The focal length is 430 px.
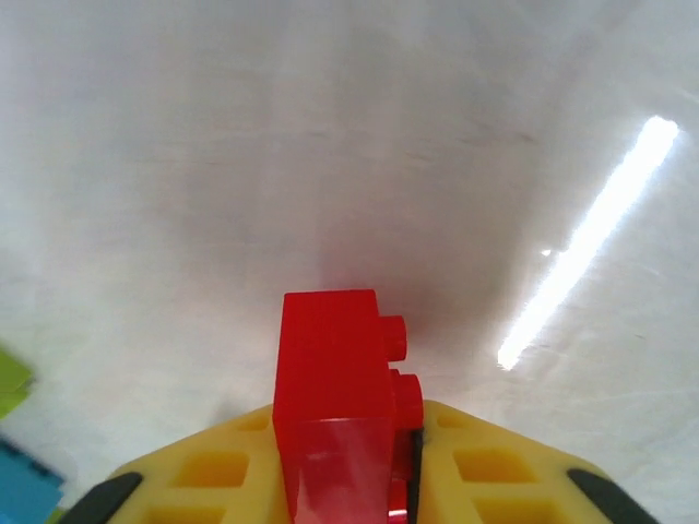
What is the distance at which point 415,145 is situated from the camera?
80 mm

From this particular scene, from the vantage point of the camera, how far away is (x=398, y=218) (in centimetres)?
8.9

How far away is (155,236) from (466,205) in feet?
0.25

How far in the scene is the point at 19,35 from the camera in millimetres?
87

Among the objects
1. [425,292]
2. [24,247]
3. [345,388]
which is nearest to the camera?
[345,388]

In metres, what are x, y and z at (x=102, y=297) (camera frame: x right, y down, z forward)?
(-0.071, 0.010, 0.124)

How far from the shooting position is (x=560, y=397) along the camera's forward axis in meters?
0.10

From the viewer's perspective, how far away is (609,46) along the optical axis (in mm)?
65

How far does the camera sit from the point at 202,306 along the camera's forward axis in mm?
116

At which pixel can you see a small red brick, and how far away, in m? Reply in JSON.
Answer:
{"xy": [330, 372], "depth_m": 0.073}

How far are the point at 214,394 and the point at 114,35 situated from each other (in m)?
0.10

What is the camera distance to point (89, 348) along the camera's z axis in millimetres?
140

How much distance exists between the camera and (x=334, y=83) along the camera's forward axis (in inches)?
3.04

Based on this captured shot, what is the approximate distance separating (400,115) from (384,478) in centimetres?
6.4

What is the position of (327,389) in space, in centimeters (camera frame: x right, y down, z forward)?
(-0.3, 2.1, 7.1)

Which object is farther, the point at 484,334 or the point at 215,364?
the point at 215,364

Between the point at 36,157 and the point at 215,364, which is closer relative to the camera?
the point at 36,157
